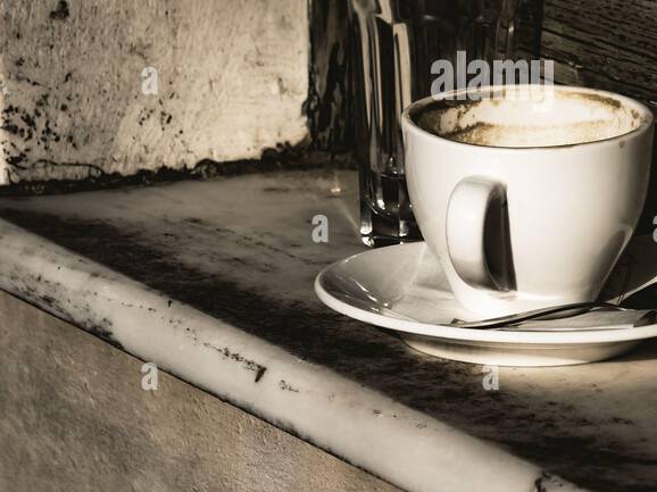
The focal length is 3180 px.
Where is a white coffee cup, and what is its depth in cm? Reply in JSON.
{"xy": [527, 191], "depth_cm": 108.9}
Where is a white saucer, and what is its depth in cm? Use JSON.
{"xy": [434, 306], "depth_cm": 112.9}
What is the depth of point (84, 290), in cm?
119.4
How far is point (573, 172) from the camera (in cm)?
109.1
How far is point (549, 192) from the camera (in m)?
1.090
